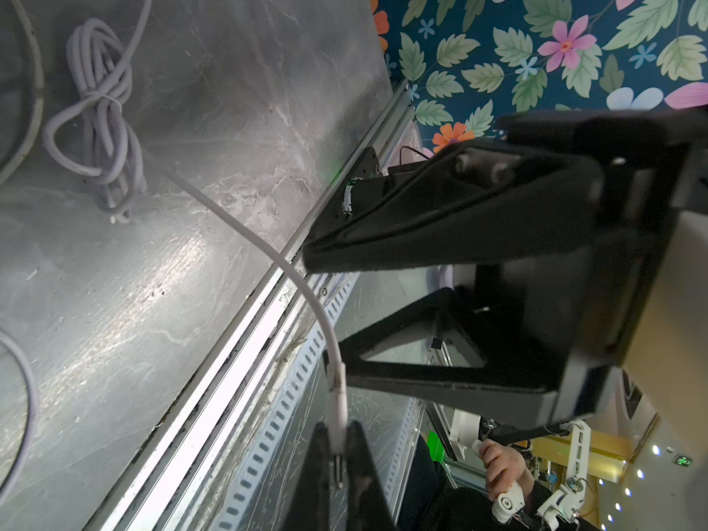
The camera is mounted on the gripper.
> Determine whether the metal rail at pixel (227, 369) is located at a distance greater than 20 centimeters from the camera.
Yes.
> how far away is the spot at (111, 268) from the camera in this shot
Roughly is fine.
19 centimeters.
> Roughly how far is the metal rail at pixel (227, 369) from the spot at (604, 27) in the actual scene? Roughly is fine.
65 centimeters.
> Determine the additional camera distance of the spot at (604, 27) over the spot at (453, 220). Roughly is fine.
36 centimeters.
